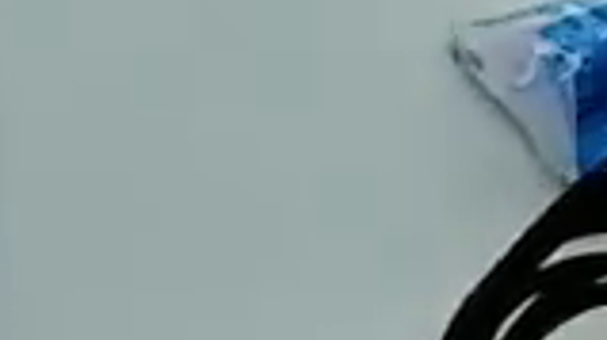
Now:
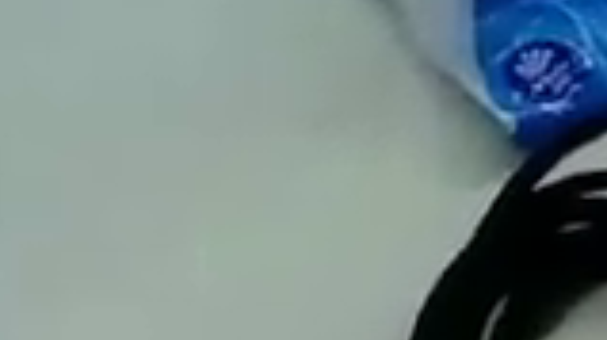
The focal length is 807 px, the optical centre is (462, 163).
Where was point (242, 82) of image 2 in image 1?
[431, 174]
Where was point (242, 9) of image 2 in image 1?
[427, 129]
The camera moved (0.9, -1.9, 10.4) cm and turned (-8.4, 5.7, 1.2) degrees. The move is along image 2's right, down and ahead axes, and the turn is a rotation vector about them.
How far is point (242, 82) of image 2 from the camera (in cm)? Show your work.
In image 1: (431, 174)
Lens distortion: too large to triangulate
Depth: about 16.9 cm
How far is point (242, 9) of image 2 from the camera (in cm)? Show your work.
In image 1: (427, 129)
Lens distortion: too large to triangulate
Depth: about 18.0 cm
